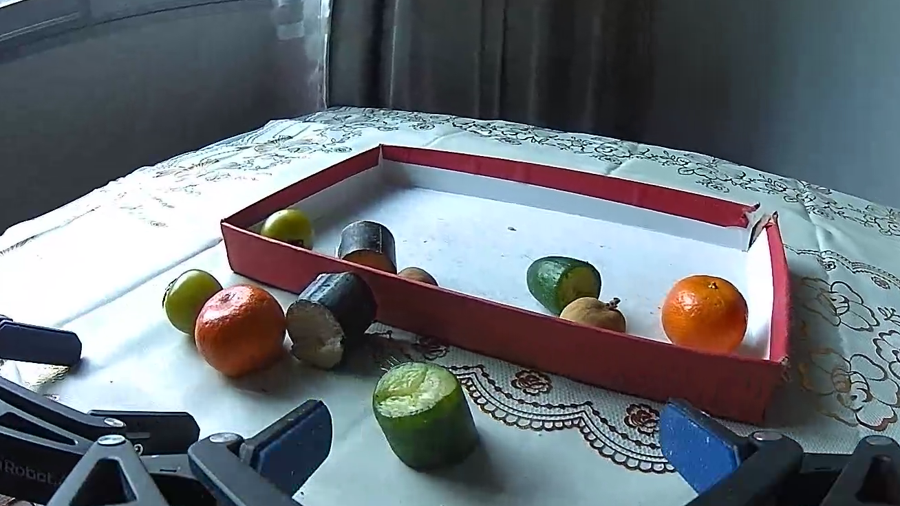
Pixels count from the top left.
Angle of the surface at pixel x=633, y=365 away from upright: 7°
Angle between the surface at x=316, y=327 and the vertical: 14°
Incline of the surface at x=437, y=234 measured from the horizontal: 1°
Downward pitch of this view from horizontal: 27°
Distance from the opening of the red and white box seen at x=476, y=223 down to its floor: 3.2 cm
